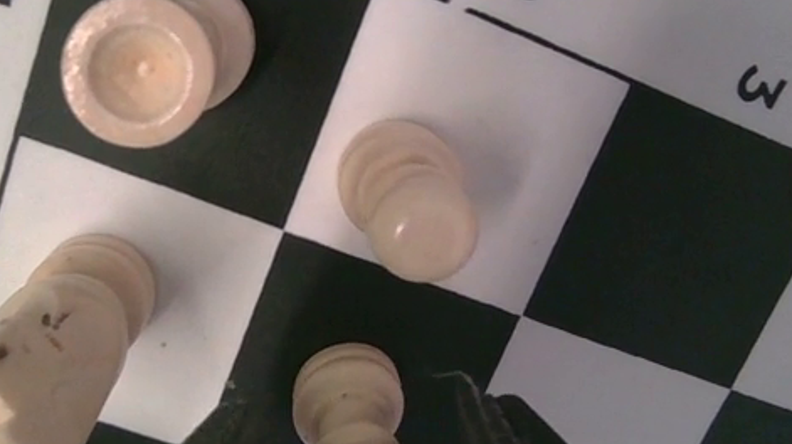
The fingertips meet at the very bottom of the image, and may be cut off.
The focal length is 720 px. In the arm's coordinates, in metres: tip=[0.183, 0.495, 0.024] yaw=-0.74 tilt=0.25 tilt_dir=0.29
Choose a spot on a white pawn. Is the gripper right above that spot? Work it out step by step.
White pawn: pixel (352, 438)
Going straight down, the gripper lands at: (375, 439)
Error right in the image ≈ -0.004 m
Error up in the image ≈ 0.006 m
Image right, in the arm's axes = (cos(yaw), sin(yaw)) = (cos(-0.74), sin(-0.74)) = (0.738, -0.674)
Image up, in the arm's axes = (-sin(yaw), cos(yaw)) = (0.674, 0.738)
Move = error right × image right + error up × image up = -0.004 × (0.738, -0.674) + 0.006 × (0.674, 0.738) = (0.001, 0.007) m
Goal = tip + move = (0.183, 0.495) + (0.001, 0.007) = (0.184, 0.502) m
Length of the move = √(0.001² + 0.007²) = 0.007 m
Lined up (within 0.02 m)? 0.007 < 0.02, so yes
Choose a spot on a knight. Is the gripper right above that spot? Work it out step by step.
Knight: pixel (24, 379)
Going straight down, the gripper lands at: (375, 439)
Error right in the image ≈ -0.037 m
Error up in the image ≈ 0.022 m
Image right, in the arm's axes = (cos(yaw), sin(yaw)) = (cos(-0.74), sin(-0.74)) = (0.738, -0.674)
Image up, in the arm's axes = (-sin(yaw), cos(yaw)) = (0.674, 0.738)
Move = error right × image right + error up × image up = -0.037 × (0.738, -0.674) + 0.022 × (0.674, 0.738) = (-0.012, 0.041) m
Goal = tip + move = (0.183, 0.495) + (-0.012, 0.041) = (0.171, 0.536) m
Length of the move = √((-0.012)² + 0.041²) = 0.043 m
Lined up (within 0.02 m)? 0.043 ≥ 0.02, so no
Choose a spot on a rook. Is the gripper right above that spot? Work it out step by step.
Rook: pixel (150, 68)
Going straight down, the gripper lands at: (375, 439)
Error right in the image ≈ -0.023 m
Error up in the image ≈ 0.050 m
Image right, in the arm's axes = (cos(yaw), sin(yaw)) = (cos(-0.74), sin(-0.74)) = (0.738, -0.674)
Image up, in the arm's axes = (-sin(yaw), cos(yaw)) = (0.674, 0.738)
Move = error right × image right + error up × image up = -0.023 × (0.738, -0.674) + 0.050 × (0.674, 0.738) = (0.017, 0.052) m
Goal = tip + move = (0.183, 0.495) + (0.017, 0.052) = (0.200, 0.547) m
Length of the move = √(0.017² + 0.052²) = 0.055 m
Lined up (within 0.02 m)? 0.055 ≥ 0.02, so no
